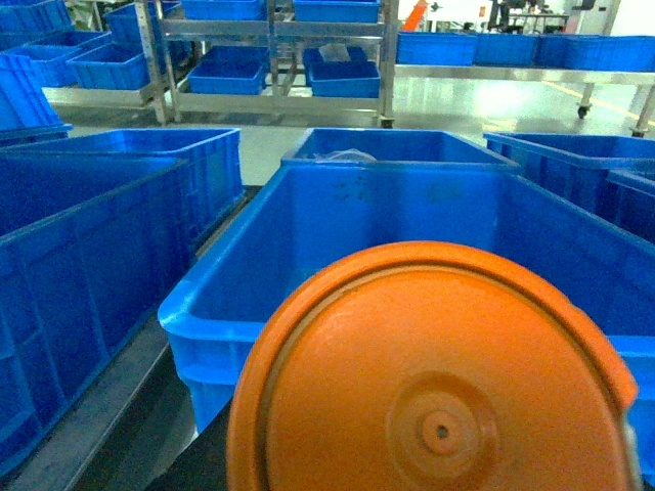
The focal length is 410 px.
**Compute the depth of the surface at (45,378) in camera coordinates. A rough figure will do.**
13 inches

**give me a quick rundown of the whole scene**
A round orange piece with a small ring at its center fills the lower foreground, close to the camera. Behind it are several open blue plastic bins, with more blue trays on metal racks further back. It looks like an indoor work area with a shiny pale floor.

**Estimate the depth separation of the surface at (512,190) relative to the surface at (460,420). A rough figure will do.**
19 inches

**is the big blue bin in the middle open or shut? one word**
Open

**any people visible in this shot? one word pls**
No

**i need the depth for the orange cap at (435,380)
A rough figure will do.**
3 inches

